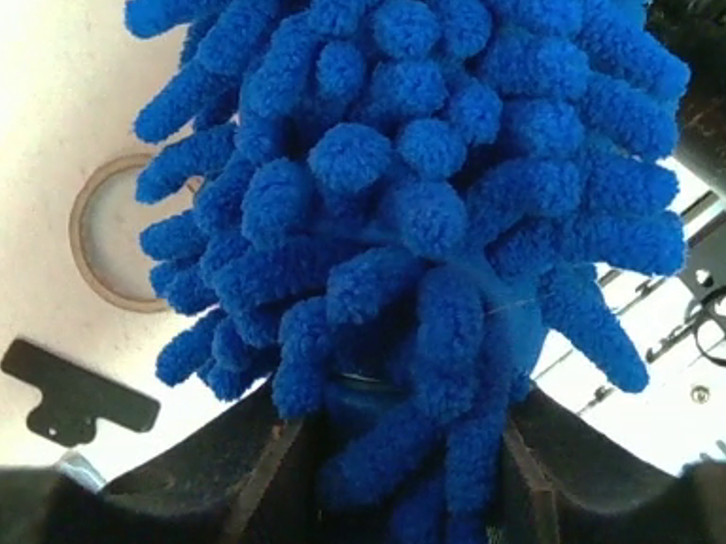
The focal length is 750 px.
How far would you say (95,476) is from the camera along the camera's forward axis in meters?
0.460

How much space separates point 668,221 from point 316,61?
57mm

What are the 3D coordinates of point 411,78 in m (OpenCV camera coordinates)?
(0.007, -0.027, 0.101)

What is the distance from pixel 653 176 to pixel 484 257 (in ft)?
0.090

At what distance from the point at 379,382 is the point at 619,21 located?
6.2 cm

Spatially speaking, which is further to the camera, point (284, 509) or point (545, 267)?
point (545, 267)

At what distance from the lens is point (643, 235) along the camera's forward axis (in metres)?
0.106

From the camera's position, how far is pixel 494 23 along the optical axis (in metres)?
0.105

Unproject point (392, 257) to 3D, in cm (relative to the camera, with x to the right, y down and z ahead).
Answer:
(0.4, -0.2, 10.4)

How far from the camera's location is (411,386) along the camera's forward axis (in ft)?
0.343

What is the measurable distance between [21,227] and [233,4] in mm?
397

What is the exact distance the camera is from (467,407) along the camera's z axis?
101mm

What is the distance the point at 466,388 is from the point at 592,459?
0.024 metres

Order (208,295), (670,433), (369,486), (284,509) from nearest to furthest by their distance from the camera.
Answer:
(284,509), (369,486), (208,295), (670,433)

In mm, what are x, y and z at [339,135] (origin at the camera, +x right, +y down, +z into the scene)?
(-3, -19, 102)

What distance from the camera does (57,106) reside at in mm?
447

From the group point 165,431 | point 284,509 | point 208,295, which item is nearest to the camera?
point 284,509

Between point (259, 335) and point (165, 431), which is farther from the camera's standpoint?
point (165, 431)

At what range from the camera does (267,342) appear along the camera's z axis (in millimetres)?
113

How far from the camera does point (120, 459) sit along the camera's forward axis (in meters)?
0.462

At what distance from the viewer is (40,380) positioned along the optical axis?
0.456 metres

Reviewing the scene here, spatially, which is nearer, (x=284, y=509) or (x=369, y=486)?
(x=284, y=509)

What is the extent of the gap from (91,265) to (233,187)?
367 mm
